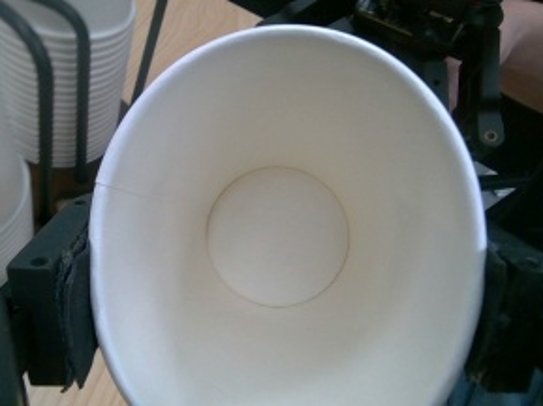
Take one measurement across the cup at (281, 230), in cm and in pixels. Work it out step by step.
True span ≈ 7.1 cm
Opposite edges: (91, 230), (481, 230)
Span in the image = 481 - 91 = 390 px
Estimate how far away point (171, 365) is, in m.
0.083
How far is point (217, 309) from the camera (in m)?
0.105
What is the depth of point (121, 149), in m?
0.077
